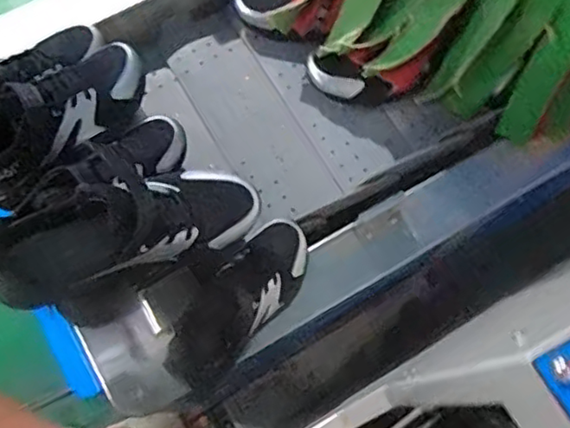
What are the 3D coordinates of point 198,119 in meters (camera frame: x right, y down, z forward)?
(-0.133, -0.145, 0.948)

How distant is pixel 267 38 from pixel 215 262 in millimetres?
426

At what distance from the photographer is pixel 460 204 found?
845mm

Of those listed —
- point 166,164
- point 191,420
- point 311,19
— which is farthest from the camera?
point 191,420

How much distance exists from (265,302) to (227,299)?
53mm

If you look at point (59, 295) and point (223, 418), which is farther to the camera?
point (223, 418)

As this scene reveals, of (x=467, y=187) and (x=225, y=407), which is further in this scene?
(x=225, y=407)

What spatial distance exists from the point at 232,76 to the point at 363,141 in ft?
0.765

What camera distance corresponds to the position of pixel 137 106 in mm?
811

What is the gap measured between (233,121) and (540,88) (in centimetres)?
43.9

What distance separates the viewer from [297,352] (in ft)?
4.379

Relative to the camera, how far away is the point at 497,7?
779 mm

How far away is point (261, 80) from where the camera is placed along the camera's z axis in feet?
3.172

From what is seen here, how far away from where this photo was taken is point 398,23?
831mm

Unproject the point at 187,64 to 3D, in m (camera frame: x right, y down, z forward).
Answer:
(-0.155, -0.236, 0.973)

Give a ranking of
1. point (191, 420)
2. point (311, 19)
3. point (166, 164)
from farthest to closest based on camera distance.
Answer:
1. point (191, 420)
2. point (311, 19)
3. point (166, 164)

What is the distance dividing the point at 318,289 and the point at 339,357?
565 mm

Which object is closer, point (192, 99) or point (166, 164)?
point (166, 164)

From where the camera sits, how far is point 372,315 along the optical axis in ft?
4.306

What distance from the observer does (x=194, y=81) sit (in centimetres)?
97.1

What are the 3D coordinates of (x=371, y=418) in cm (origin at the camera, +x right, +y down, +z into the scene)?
(9.3, 21.8, 66.0)

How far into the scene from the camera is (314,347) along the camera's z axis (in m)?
1.335

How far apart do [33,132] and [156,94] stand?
0.863 ft
